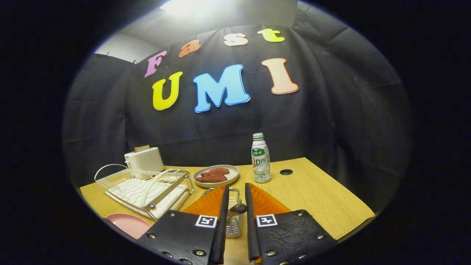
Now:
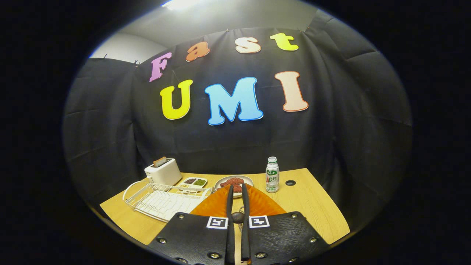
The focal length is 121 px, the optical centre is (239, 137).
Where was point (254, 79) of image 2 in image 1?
[241, 66]
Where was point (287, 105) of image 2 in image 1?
[275, 88]
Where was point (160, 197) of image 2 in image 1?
[135, 184]
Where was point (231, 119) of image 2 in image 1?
[217, 104]
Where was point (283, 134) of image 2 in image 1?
[273, 119]
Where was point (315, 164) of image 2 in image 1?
[315, 154]
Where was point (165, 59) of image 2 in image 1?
[160, 57]
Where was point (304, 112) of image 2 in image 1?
[294, 95]
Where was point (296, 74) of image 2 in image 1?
[283, 60]
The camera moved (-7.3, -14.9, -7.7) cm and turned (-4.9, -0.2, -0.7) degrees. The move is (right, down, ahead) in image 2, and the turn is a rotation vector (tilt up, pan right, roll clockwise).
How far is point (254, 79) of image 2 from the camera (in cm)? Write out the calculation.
Same point in image 1: (241, 66)
Lens distortion: too large to triangulate
Depth by eye ≈ 66.7 cm
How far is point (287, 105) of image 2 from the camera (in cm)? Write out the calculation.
Same point in image 1: (275, 88)
Lens distortion: too large to triangulate
Depth by eye ≈ 65.9 cm
